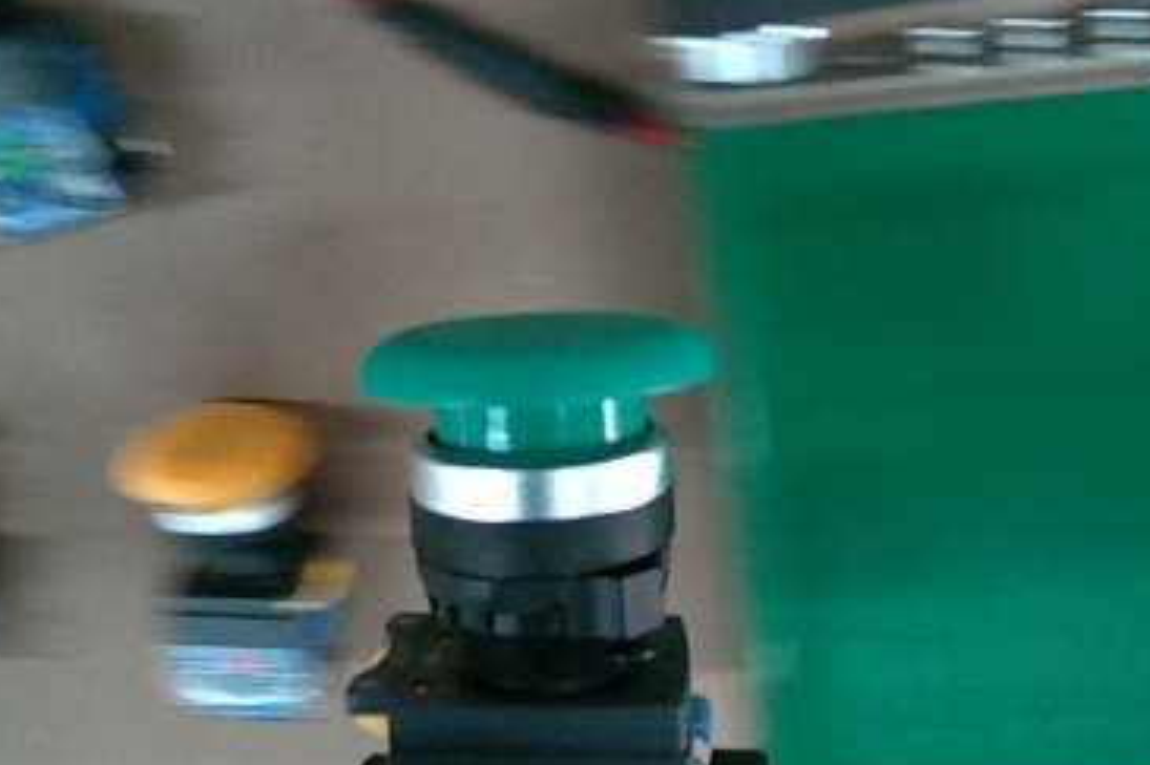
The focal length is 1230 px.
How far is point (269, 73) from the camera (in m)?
0.267
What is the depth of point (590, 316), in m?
0.157
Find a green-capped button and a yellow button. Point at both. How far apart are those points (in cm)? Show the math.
Green-capped button: at (508, 379), depth ≈ 12.9 cm
Yellow button: at (228, 454), depth ≈ 28.5 cm
Offset across the image ≈ 8.5 cm
Depth offset = 28.5 - 12.9 = 15.6 cm
Distance = √(offset across the image² + depth offset²) = √(8.5² + 15.6²) = 17.8 cm
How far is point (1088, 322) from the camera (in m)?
0.212
